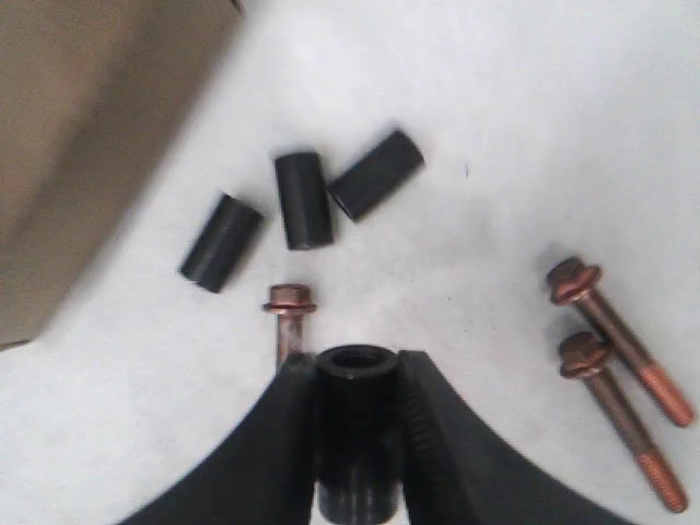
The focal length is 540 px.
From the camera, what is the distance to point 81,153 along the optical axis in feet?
0.523

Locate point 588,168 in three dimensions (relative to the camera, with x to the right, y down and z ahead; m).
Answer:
(0.091, -0.027, 0.209)

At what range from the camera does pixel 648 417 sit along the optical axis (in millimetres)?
207

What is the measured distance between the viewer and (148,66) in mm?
161

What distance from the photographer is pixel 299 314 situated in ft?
0.645

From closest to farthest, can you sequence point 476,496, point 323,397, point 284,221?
1. point 476,496
2. point 323,397
3. point 284,221

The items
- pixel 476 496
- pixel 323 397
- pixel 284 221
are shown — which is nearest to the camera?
pixel 476 496

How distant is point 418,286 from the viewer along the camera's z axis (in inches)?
8.19

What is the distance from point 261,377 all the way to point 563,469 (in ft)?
0.390

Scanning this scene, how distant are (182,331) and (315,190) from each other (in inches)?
2.98

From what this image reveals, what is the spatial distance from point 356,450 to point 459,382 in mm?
113

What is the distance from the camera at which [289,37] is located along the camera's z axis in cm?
20.9

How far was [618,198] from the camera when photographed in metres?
0.209

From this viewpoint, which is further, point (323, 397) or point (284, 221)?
point (284, 221)

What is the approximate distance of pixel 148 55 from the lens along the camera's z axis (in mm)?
157

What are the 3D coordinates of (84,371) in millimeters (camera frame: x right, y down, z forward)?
(-101, 50, 207)

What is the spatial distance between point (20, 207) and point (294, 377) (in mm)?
102

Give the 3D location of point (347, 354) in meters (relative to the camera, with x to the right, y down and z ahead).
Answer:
(-0.001, 0.024, 0.114)

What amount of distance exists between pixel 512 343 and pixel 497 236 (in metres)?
0.041

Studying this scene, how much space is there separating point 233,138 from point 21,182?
7.9 centimetres

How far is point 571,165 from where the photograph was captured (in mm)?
209
